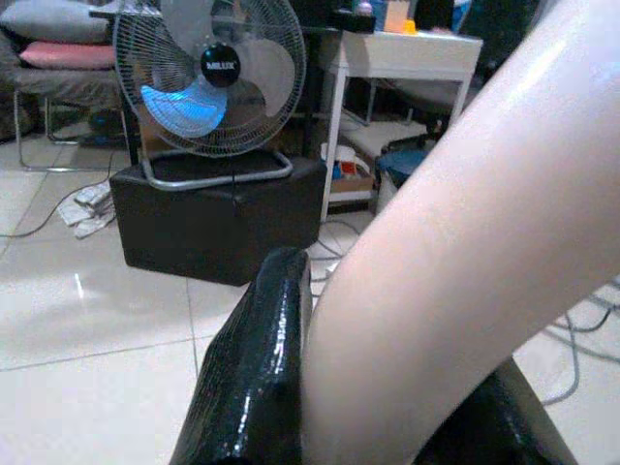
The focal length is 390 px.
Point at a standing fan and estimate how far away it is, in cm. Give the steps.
Location: (209, 77)
Edge pixels: (119, 79), (303, 79)
Apparent size = 303 - 119 = 184 px
Actual size ≈ 41.5 cm
Depth = focal length · actual size / apparent size = 390 · 41.5 / 184 = 88.0 cm
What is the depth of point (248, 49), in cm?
88.6
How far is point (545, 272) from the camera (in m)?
0.07
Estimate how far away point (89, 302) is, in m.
0.98
